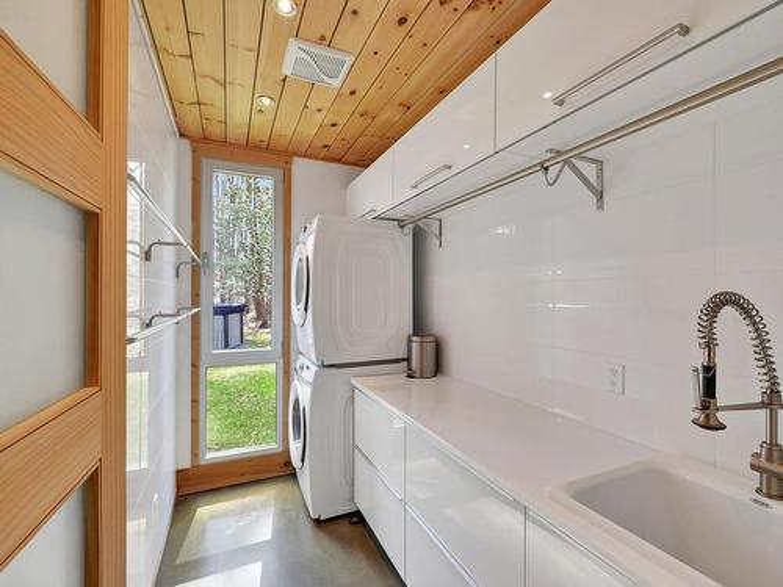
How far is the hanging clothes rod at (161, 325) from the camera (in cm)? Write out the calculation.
Edge pixels: (126, 343), (199, 307)
Real size: about 26.3 cm
Size in pixels = sqrt((199 - 126)^2 + (343 - 307)^2) = 81 px
Focal length: about 380 px
Depth = focal length * real size / size in pixels = 380 * 26.3 / 81 = 123.4 cm
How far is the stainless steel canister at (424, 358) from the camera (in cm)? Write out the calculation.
Edge pixels: (423, 333), (423, 378)
Real size: about 27.5 cm
Size in pixels = 378 - 333 = 45 px
Depth = focal length * real size / size in pixels = 380 * 27.5 / 45 = 232.2 cm
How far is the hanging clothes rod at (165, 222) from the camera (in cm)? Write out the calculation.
Edge pixels: (126, 174), (200, 265)
Real size: about 37.7 cm
Size in pixels = sqrt((200 - 126)^2 + (265 - 174)^2) = 117 px
Depth = focal length * real size / size in pixels = 380 * 37.7 / 117 = 122.4 cm
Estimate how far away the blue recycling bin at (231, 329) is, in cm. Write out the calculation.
Edge pixels: (229, 303), (229, 349)
Real size: about 34.3 cm
Size in pixels = 349 - 303 = 46 px
Depth = focal length * real size / size in pixels = 380 * 34.3 / 46 = 283.3 cm
